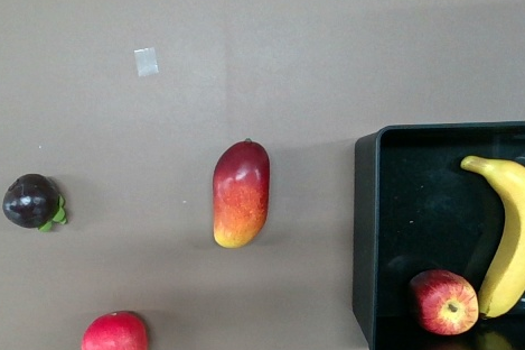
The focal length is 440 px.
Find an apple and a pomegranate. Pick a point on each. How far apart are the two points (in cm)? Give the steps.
Apple: pixel (444, 307), depth: about 46.7 cm
Pomegranate: pixel (114, 343), depth: about 48.6 cm
Difference across the image: about 36.4 cm
Depth difference = 48.6 - 46.7 = 1.9 cm
Distance = sqrt(difference across the image^2 + depth difference^2) = sqrt(36.4^2 + 1.9^2) = 36.4 cm
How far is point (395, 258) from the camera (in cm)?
52.5
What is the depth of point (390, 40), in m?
0.486
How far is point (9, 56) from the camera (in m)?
0.503
